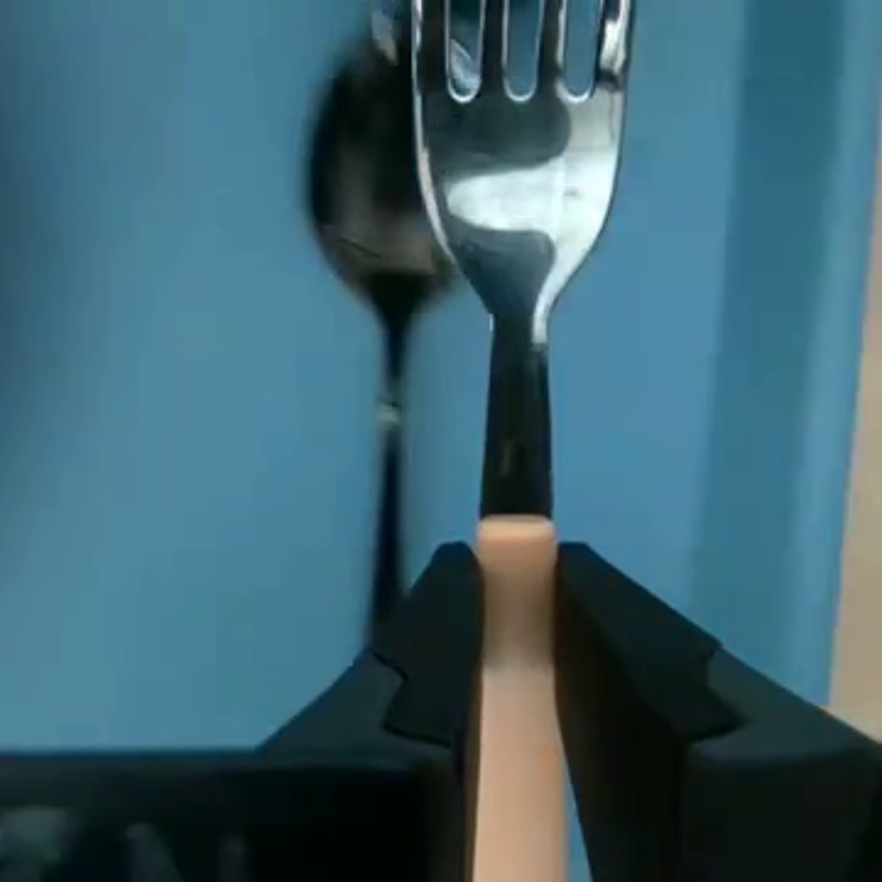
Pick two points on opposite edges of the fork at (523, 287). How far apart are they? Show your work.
Actual size ≈ 5.8 cm
Edge pixels: (523, 96), (523, 513)
Apparent size = 513 - 96 = 417 px
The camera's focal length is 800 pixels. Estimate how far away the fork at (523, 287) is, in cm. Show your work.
Depth = focal length × actual size / apparent size = 800 × 5.8 / 417 = 11.1 cm
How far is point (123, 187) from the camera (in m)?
0.17
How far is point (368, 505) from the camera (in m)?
0.17
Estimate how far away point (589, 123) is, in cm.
11.0
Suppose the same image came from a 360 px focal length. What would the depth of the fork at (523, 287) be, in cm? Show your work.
Depth = focal length × actual size / apparent size = 360 × 5.8 / 417 = 5.0 cm
